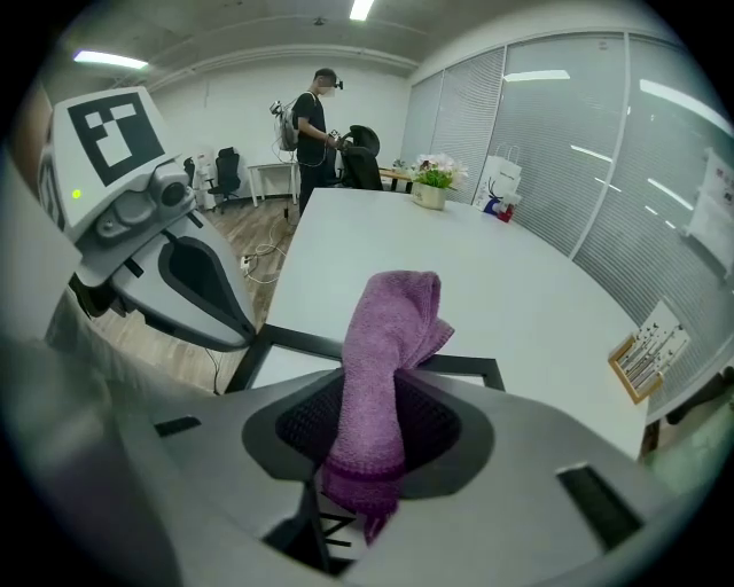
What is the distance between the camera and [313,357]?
0.126 m

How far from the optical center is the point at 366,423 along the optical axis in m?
0.081

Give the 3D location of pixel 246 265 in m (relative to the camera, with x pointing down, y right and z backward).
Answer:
(-0.200, -1.129, -1.398)

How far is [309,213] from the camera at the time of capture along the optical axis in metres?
0.396

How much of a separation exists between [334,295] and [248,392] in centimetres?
13.5

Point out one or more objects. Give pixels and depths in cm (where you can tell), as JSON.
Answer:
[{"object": "purple cloth", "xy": [391, 343], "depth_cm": 10.8}, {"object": "person", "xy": [311, 115]}]

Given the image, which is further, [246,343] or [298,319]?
[298,319]

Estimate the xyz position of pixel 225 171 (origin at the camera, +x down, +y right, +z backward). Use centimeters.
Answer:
(-200.2, -247.6, -215.0)

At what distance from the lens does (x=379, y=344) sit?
10.5 centimetres

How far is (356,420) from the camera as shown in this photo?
0.082 metres

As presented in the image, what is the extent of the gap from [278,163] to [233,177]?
84.6 cm

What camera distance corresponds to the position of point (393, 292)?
0.130 m

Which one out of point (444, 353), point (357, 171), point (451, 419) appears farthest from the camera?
point (357, 171)

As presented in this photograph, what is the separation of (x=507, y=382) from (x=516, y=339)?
0.212 feet

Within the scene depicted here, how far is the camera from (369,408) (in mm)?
85

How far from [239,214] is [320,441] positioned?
11.048 feet

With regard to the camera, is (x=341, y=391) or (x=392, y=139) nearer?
(x=341, y=391)

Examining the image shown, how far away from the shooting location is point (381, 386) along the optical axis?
9.4cm
